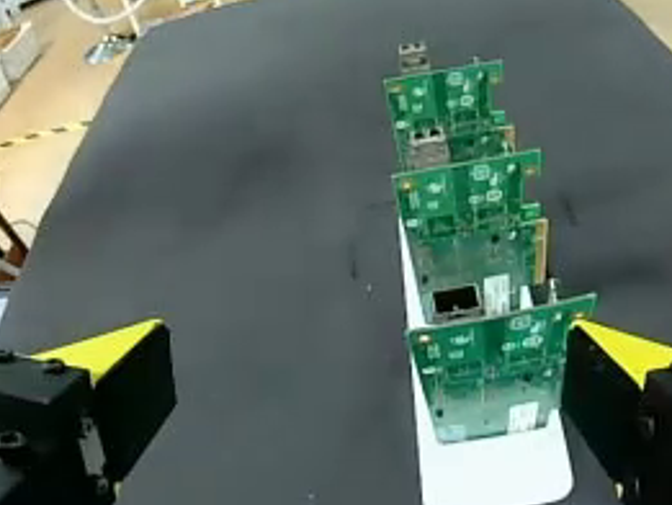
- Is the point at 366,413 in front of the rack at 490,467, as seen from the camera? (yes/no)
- No
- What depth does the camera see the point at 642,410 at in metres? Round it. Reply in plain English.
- The camera is separated from the point at 642,410 by 0.08 meters.
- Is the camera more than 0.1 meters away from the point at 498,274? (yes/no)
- Yes
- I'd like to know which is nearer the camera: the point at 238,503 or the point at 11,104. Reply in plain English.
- Between the point at 11,104 and the point at 238,503, the nearer to the camera turns out to be the point at 238,503.
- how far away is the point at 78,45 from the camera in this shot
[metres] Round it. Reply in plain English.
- In camera coordinates, the point at 78,45 has a depth of 2.84 meters.
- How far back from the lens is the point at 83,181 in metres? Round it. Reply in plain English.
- The camera is separated from the point at 83,181 by 0.56 meters.
